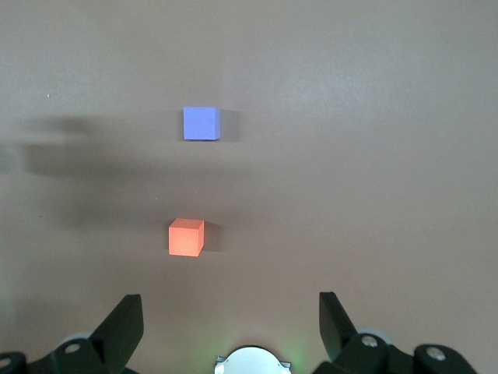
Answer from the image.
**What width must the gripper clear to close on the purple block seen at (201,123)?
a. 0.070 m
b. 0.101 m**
a

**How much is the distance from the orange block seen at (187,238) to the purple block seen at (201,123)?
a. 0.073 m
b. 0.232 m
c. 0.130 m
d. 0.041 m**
b

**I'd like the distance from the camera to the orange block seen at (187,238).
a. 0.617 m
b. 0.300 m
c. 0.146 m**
a

